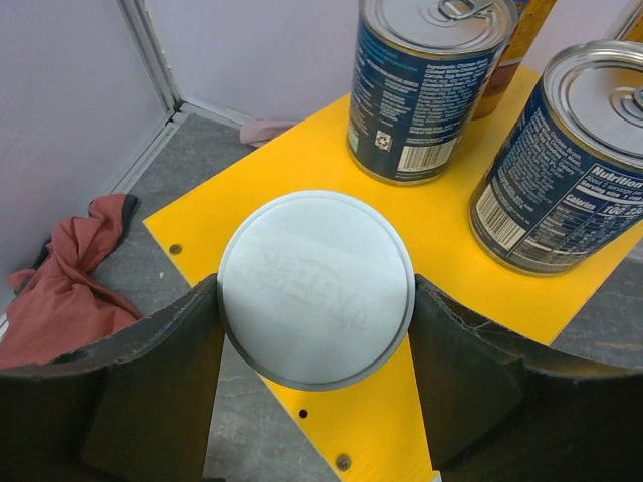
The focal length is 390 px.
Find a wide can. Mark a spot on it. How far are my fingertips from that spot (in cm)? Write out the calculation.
Where the fingertips would meet: pixel (316, 286), depth: about 14.9 cm
Wide can: pixel (559, 193), depth: about 19.1 cm
Forward = object depth - fingertip depth = 19.1 - 14.9 = 4.2 cm
Right of the fingertips: about 11.9 cm
Down from the fingertips: about -4.1 cm
Distance = sqrt(forward^2 + right^2 + down^2) = sqrt(4.2^2 + 11.9^2 + (-4.1)^2) = 13.3 cm
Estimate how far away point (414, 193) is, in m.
0.287
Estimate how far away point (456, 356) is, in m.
0.092
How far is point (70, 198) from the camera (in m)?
0.688
